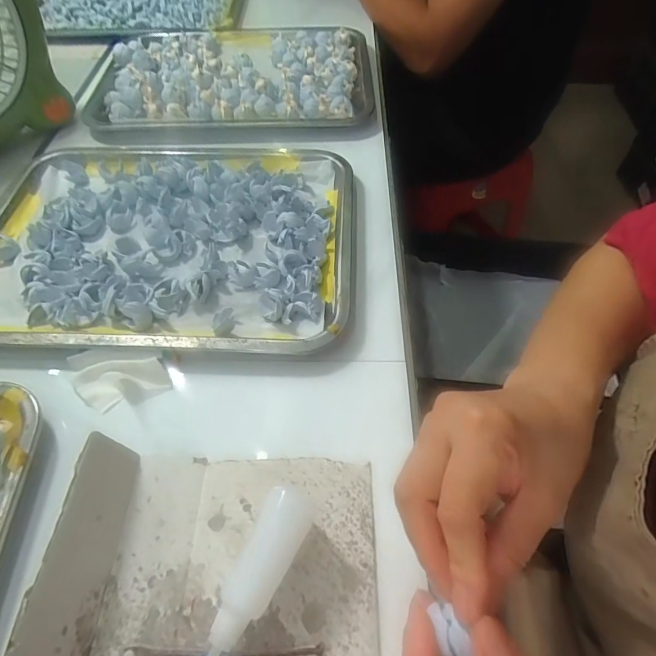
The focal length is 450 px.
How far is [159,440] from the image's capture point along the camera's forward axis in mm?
324

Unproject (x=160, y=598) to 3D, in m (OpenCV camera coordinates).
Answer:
(-0.096, 0.154, 0.258)

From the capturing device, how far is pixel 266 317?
0.374 meters

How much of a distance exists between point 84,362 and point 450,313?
617 millimetres

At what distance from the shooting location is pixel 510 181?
1033 mm

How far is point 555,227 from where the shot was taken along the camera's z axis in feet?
6.136

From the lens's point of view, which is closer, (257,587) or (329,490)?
(257,587)

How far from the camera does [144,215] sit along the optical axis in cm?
43.6

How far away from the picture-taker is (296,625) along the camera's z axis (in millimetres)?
250

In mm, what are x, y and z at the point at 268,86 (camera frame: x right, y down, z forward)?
(-74, -301, 564)

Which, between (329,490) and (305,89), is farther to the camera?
(305,89)

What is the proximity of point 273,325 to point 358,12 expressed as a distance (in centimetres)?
59.0

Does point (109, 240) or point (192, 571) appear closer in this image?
point (192, 571)

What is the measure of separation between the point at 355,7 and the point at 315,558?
77.2cm

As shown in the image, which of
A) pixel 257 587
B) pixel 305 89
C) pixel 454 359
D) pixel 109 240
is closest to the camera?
pixel 257 587

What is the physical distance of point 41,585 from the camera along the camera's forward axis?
0.223m

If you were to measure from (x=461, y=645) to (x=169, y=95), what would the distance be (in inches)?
23.96

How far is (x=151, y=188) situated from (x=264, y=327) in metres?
0.205

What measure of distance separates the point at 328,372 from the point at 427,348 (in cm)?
45.6

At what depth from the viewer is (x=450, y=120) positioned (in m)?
0.931

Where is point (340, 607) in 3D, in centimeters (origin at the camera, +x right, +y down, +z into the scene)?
(0.7, 15.8, 25.4)

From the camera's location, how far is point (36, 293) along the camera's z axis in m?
0.377

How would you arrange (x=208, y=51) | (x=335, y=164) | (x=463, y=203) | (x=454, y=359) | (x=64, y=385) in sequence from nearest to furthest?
(x=64, y=385) → (x=335, y=164) → (x=208, y=51) → (x=454, y=359) → (x=463, y=203)
